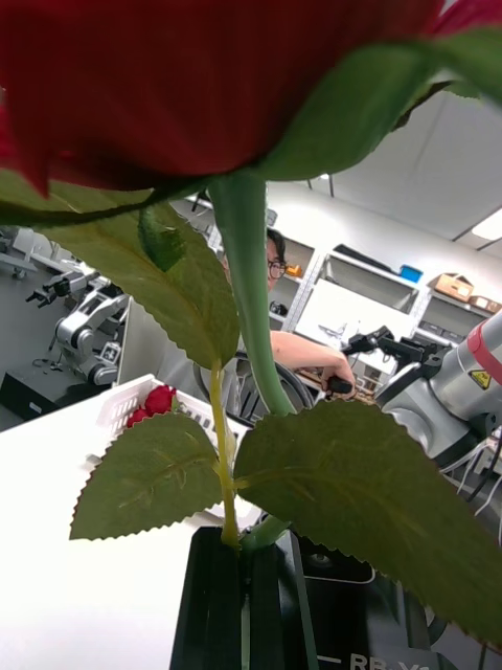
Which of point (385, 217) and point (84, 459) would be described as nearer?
point (84, 459)

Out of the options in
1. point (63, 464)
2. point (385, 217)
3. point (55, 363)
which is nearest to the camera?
point (63, 464)

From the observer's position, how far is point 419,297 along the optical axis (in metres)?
5.062

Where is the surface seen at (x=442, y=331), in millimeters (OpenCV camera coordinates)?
(2334, -50, 4908)

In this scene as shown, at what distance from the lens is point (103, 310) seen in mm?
2312

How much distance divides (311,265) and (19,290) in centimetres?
358.9

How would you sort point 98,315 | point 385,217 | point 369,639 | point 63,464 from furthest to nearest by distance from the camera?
point 385,217, point 98,315, point 63,464, point 369,639

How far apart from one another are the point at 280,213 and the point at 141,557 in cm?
561.6

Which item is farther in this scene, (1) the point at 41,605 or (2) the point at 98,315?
(2) the point at 98,315

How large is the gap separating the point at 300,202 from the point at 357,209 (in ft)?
2.573

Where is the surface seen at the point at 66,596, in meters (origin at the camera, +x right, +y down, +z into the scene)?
(-0.216, 0.310, 0.482)

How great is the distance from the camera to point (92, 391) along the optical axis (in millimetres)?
2471

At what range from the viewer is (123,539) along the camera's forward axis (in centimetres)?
60.7

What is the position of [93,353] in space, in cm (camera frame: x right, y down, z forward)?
(-92.5, 10.7, 244.6)

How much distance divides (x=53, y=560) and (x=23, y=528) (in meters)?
0.069

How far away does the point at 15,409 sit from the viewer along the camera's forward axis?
2252 mm

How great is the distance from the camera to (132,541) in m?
0.612

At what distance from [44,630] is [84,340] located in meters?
1.929

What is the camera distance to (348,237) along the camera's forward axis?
563.7 cm

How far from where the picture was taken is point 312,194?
573.0 cm

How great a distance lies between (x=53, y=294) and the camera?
2243 millimetres

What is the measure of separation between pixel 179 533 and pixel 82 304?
1.923 meters

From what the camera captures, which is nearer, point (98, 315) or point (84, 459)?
point (84, 459)
